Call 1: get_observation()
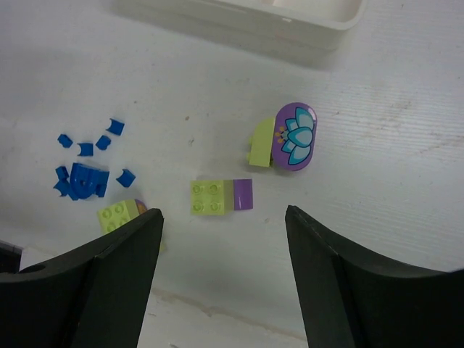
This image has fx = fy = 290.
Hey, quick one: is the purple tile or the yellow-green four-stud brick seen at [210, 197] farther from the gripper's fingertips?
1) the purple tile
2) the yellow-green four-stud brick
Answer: 1)
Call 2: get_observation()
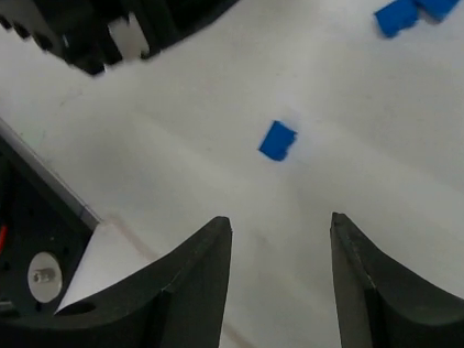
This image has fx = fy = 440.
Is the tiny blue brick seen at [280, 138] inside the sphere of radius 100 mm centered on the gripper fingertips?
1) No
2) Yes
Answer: 2)
